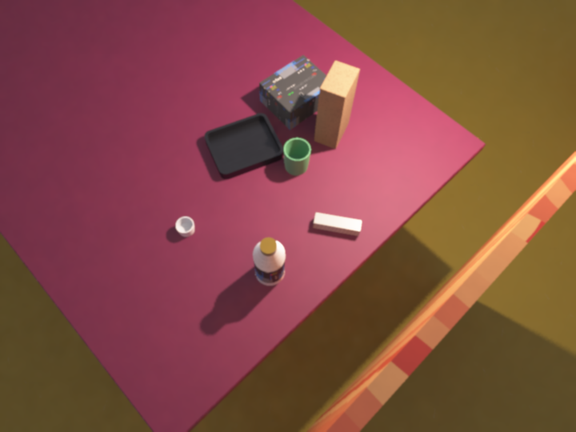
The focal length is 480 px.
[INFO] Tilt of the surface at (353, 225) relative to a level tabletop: 1 degree
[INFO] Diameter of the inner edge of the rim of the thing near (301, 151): 5.1 centimetres
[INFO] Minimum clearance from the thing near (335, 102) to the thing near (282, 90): 2.4 centimetres
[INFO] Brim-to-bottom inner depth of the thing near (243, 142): 1.7 centimetres
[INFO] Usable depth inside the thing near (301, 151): 5.6 centimetres
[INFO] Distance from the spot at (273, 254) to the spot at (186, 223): 24.3 centimetres
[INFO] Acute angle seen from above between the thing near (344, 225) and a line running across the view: 11 degrees
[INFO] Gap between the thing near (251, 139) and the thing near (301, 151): 0.9 centimetres
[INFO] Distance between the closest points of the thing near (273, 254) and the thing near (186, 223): 14.6 centimetres
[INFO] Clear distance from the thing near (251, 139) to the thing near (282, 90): 2.6 centimetres
